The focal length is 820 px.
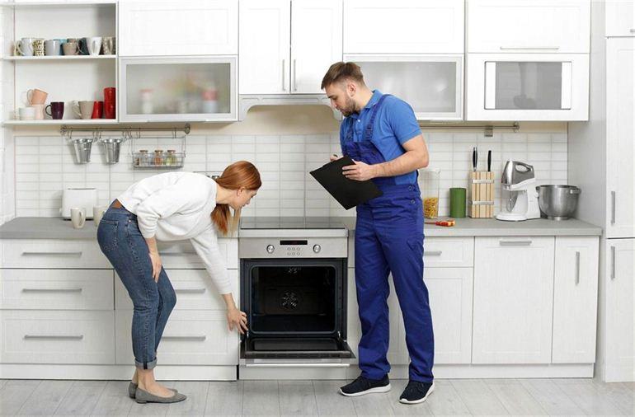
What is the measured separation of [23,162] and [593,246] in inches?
119

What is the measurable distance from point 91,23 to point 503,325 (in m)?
2.69

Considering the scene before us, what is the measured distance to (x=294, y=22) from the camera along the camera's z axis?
4.09m

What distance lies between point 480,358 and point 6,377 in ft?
7.65

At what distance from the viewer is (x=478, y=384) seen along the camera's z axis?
399 centimetres

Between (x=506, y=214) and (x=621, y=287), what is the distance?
663mm

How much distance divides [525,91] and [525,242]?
2.61ft

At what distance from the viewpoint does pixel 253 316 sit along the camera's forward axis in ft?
13.1

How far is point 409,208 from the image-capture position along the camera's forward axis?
11.8 feet

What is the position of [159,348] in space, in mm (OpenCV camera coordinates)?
(-762, 674, 3955)

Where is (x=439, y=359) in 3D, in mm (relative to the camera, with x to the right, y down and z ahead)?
(600, 742, 4020)

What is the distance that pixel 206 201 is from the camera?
3.46 m

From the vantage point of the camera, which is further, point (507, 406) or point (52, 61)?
point (52, 61)

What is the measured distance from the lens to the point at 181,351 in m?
3.96

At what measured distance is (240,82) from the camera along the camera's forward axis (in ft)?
13.5

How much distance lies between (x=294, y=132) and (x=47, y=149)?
4.45ft

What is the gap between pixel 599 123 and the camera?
407 cm

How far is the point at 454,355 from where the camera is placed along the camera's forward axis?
4.02 meters

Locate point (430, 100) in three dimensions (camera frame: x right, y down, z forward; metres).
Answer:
(0.58, -0.55, 4.17)

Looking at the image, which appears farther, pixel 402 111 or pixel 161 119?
pixel 161 119
